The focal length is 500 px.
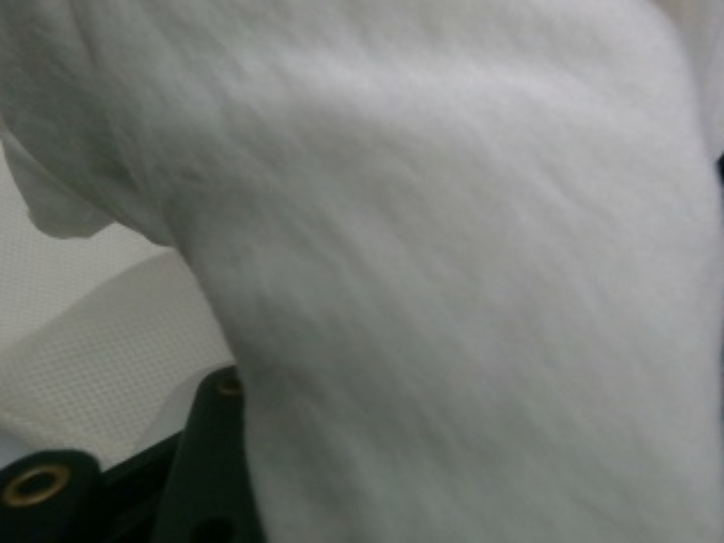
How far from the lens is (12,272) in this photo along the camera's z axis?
1.108 ft

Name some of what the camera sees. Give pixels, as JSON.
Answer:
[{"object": "towel", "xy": [473, 272]}]

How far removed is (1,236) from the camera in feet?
1.14

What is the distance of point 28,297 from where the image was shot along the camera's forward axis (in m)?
0.33

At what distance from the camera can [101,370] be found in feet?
0.97

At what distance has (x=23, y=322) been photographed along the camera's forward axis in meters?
0.32

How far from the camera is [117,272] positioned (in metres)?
0.37
